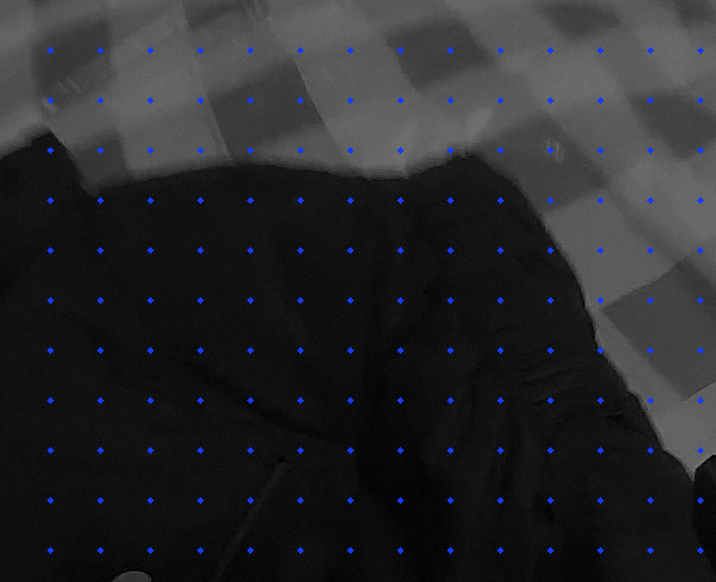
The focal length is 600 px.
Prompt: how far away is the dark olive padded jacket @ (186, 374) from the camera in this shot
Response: Approximately 20.5 centimetres.

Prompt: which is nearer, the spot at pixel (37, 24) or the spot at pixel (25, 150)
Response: The spot at pixel (25, 150).

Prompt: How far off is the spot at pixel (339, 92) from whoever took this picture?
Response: Approximately 32.7 centimetres.

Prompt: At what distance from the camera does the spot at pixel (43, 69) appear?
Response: Approximately 34.9 centimetres.

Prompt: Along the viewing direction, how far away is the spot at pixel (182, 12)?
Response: Approximately 37.2 centimetres.

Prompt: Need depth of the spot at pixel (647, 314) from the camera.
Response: Approximately 22.3 centimetres.

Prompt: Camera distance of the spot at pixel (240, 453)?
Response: Approximately 18.3 centimetres.

